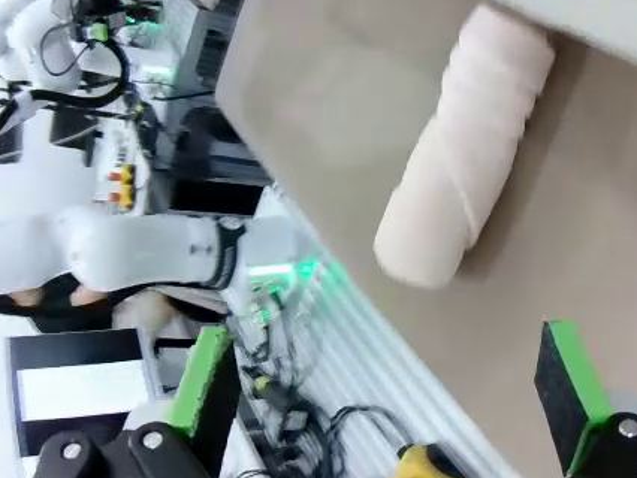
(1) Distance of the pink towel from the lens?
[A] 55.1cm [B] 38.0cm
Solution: [B]
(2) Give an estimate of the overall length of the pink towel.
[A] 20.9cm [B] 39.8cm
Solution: [A]
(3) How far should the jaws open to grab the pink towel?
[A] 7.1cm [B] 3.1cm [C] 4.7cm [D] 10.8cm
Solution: [A]
